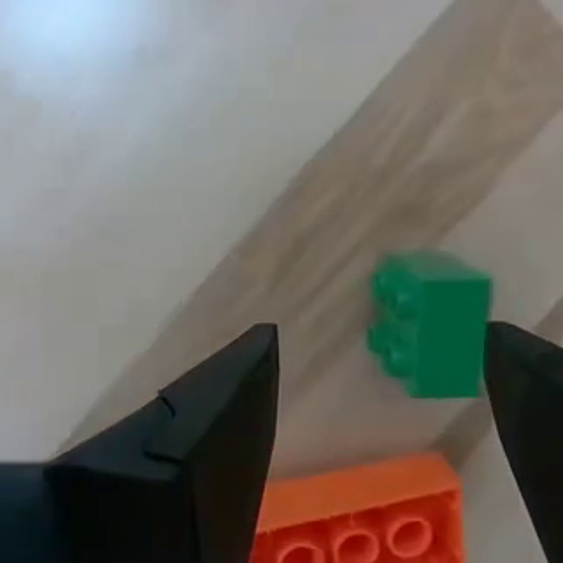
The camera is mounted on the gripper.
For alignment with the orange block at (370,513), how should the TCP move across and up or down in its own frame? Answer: right 2 mm, down 69 mm
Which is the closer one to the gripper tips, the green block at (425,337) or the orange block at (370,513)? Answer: the green block
